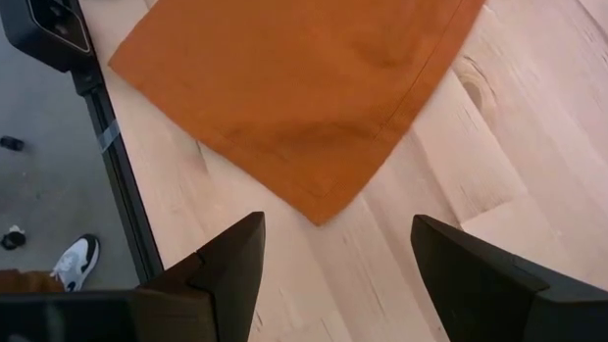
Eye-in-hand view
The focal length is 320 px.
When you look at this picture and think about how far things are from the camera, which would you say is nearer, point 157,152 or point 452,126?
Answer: point 452,126
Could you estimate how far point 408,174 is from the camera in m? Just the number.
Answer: 0.208
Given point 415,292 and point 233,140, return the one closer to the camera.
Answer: point 415,292
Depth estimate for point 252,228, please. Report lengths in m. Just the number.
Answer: 0.089
